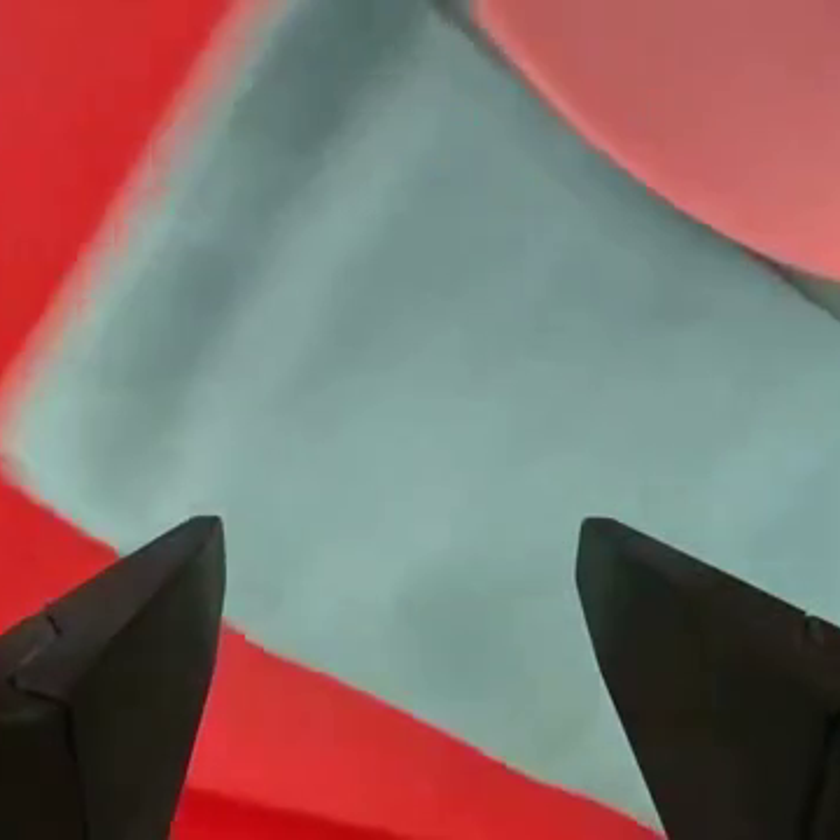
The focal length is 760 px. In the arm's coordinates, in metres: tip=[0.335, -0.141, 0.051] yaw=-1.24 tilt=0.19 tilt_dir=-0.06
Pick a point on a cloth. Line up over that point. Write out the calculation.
Cloth: pixel (418, 351)
Where the gripper would land: (383, 492)
Gap right in the image ~ 0.006 m
Gap up in the image ~ 0.027 m
Image right, in the arm's axes = (cos(yaw), sin(yaw)) = (cos(-1.24), sin(-1.24)) = (0.325, -0.946)
Image up, in the arm's axes = (-sin(yaw), cos(yaw)) = (0.946, 0.325)
Move = gap right * image right + gap up * image up = 0.006 * (0.325, -0.946) + 0.027 * (0.946, 0.325) = (0.027, 0.003) m
Goal = tip + move = (0.335, -0.141) + (0.027, 0.003) = (0.362, -0.138) m
Distance to move = sqrt(0.027**2 + 0.003**2) = 0.027 m
Lined up before the move (within 0.02 m)? 0.027 >= 0.02, so no
